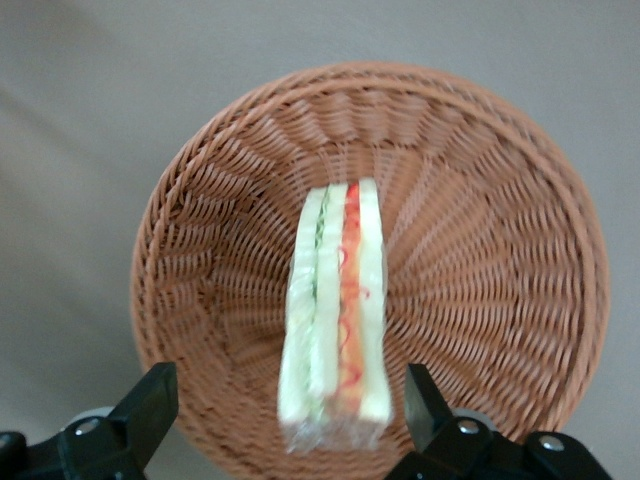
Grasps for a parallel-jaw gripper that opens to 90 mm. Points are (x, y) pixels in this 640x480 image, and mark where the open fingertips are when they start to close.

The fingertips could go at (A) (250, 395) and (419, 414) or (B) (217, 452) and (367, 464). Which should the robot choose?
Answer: A

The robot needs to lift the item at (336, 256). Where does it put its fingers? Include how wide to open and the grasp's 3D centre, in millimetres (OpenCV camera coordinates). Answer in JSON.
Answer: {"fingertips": [[265, 347], [404, 341]], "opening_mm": 69, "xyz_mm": [6, 49, 193]}

